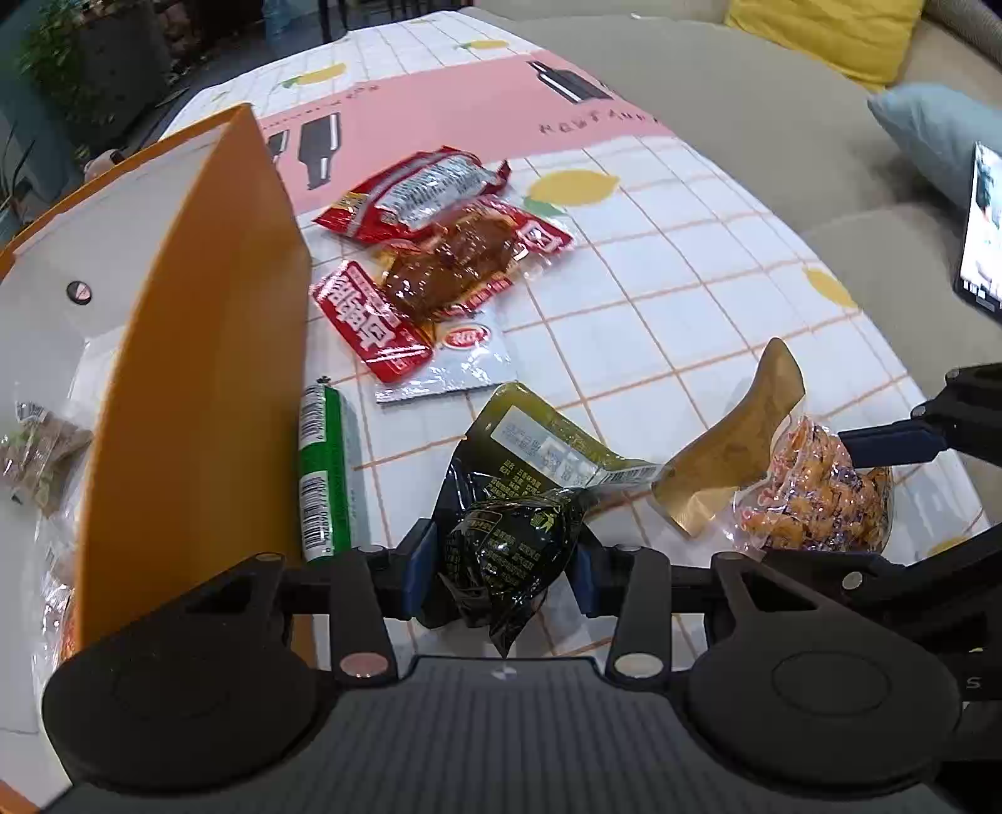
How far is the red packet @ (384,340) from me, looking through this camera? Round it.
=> About 8 inches
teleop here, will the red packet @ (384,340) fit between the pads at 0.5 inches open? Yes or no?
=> No
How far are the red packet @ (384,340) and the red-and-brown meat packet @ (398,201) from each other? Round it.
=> About 4 inches
